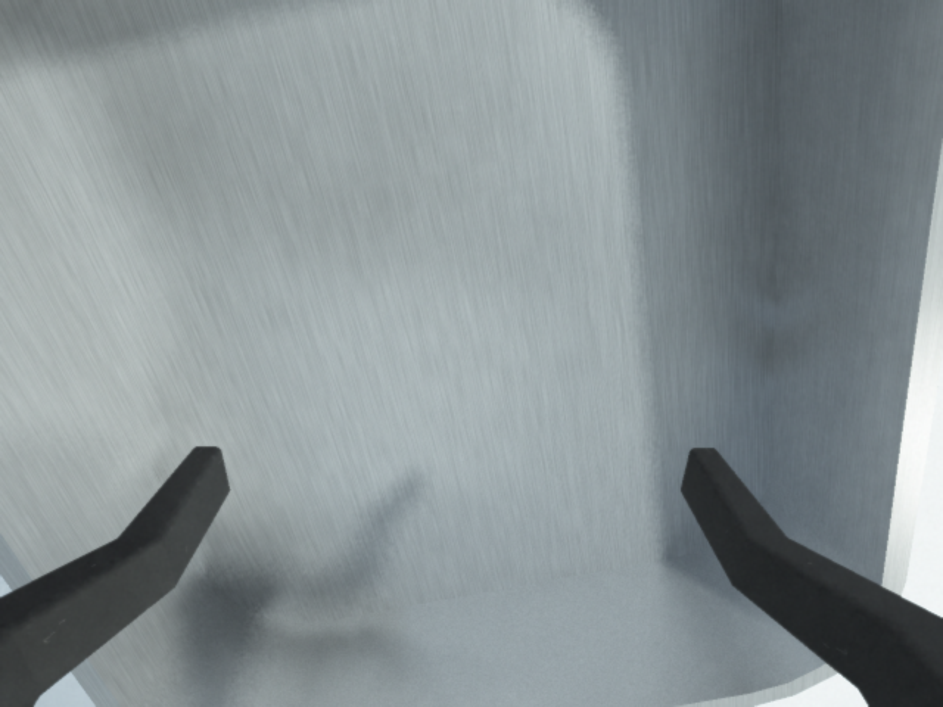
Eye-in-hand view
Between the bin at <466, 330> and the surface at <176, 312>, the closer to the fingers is the bin.
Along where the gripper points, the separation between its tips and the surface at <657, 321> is 9.6 cm.
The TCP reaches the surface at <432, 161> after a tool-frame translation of 0.8 cm left, 5.0 cm up and 9.7 cm forward.
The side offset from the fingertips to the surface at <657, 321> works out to 7.5 cm right.
